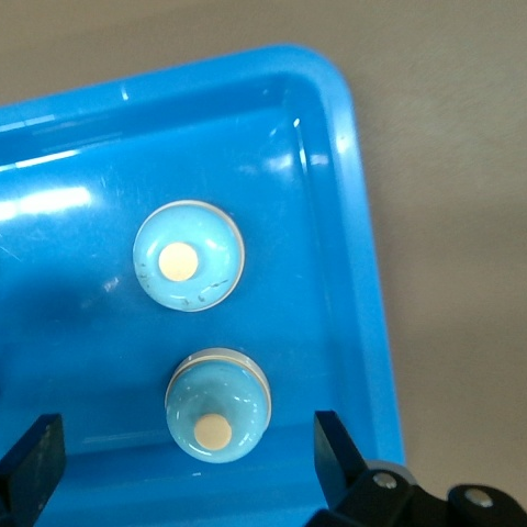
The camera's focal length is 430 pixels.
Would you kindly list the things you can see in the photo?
Tray, two round objects, gripper fingers, plain surface.
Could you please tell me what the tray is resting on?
The tray is resting on a plain beige-brown surface.
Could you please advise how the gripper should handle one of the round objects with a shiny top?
Please grip it gently around its sides, as its smooth surface may be slippery.
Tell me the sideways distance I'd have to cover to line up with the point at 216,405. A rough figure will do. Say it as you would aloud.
One centimetre right.
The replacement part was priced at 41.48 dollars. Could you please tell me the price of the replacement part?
The replacement part was priced at 41.48 dollars.
